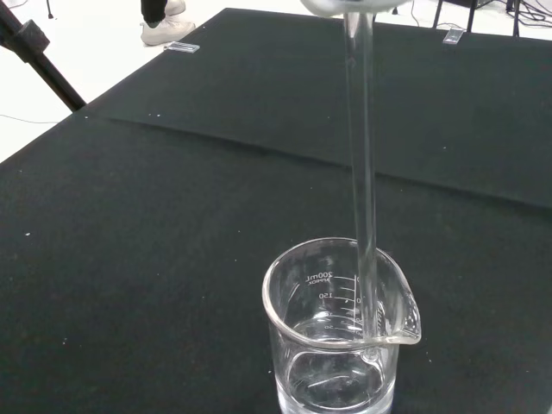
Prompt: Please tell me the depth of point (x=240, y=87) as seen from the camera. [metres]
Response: 0.613 m

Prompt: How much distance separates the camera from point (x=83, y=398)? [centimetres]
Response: 32.0 cm

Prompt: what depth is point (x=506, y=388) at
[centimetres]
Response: 30.8 cm

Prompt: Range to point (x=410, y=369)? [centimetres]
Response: 32.1 cm

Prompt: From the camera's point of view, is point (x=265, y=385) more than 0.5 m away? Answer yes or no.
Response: No

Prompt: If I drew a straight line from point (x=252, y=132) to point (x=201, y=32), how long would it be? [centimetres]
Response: 28.2 cm

